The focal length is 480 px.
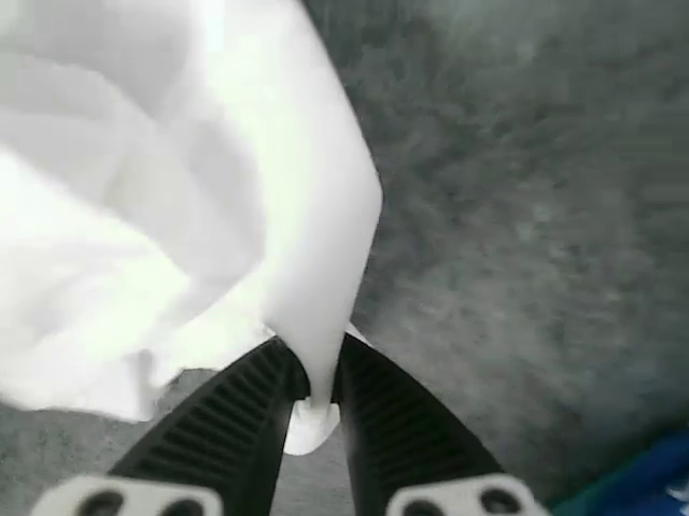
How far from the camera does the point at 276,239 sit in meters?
0.15

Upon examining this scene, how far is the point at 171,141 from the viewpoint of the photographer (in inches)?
5.56

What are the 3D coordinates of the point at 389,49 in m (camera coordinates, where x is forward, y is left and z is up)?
(0.132, -0.009, 0.057)

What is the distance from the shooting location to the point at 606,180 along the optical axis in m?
0.15

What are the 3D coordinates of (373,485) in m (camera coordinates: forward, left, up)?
(0.082, -0.003, -0.038)

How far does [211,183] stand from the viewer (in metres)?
0.14

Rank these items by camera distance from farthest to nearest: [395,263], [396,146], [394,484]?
[395,263] > [396,146] > [394,484]

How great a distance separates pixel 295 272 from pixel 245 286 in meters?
0.02

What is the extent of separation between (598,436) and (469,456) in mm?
153

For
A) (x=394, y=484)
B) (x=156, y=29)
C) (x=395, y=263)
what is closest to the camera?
(x=394, y=484)

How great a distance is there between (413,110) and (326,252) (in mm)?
49

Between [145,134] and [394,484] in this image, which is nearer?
[394,484]

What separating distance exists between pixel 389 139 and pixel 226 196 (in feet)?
0.17

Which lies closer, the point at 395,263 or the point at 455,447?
the point at 455,447

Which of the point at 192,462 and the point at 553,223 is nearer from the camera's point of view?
the point at 192,462

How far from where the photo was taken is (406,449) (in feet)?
0.29

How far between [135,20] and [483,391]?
0.568 ft

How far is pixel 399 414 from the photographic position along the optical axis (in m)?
0.10

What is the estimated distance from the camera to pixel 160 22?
0.407 feet

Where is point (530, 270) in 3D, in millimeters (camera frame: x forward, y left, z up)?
(167, -60, -4)

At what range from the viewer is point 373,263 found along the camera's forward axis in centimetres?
16.8

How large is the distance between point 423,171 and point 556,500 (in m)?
0.18

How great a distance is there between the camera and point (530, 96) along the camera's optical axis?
0.14 metres
